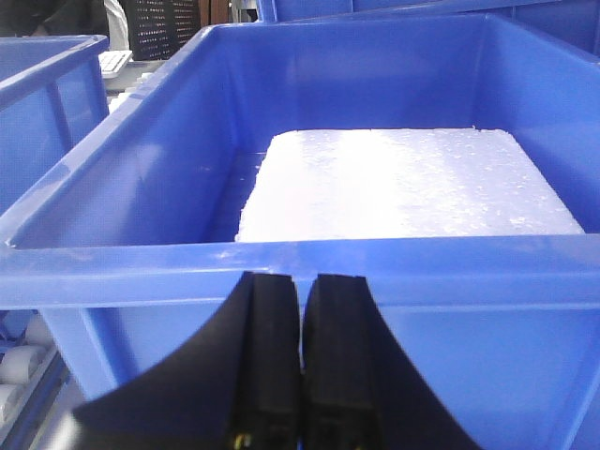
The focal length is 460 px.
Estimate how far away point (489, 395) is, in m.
0.201
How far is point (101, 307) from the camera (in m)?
0.175
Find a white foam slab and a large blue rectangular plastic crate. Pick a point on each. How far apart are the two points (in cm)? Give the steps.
White foam slab: pixel (403, 183), depth ≈ 38.3 cm
Large blue rectangular plastic crate: pixel (142, 187), depth ≈ 29.9 cm
Difference in the image plane ≈ 18.9 cm
Depth difference = 38.3 − 29.9 = 8.4 cm
Distance = √(difference in the image plane² + depth difference²) = √(18.9² + 8.4²) = 20.7 cm
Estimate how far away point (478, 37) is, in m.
0.542
